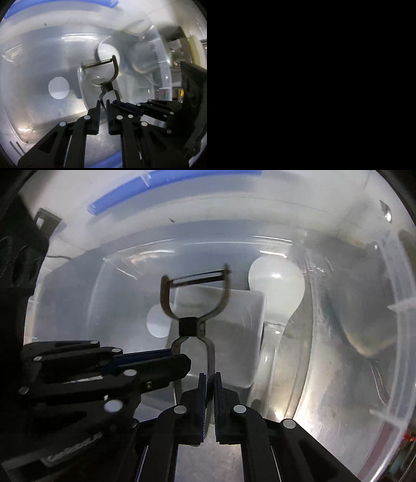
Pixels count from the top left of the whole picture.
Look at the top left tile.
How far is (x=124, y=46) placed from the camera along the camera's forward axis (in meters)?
0.272

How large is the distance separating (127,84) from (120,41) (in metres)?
0.164

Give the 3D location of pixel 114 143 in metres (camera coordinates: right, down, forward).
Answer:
(0.041, 0.206, 0.226)

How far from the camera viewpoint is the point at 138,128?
6.4 centimetres

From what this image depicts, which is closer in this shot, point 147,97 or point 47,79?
point 47,79

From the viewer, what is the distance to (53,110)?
15.3 cm

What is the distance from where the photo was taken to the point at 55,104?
0.516 ft

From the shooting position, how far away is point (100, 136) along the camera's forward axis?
204mm

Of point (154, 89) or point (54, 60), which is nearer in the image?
point (54, 60)

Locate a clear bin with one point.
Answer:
(167, 72)

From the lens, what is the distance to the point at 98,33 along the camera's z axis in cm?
21.7

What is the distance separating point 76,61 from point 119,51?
0.158 m

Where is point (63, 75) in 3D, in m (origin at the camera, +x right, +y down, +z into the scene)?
(-0.093, -0.022, 0.171)

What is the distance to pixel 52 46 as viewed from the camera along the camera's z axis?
0.157m

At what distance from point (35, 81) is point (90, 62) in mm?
149

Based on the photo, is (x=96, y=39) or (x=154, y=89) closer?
(x=96, y=39)

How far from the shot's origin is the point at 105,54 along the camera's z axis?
0.725 ft

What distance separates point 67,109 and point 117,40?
10.83 inches
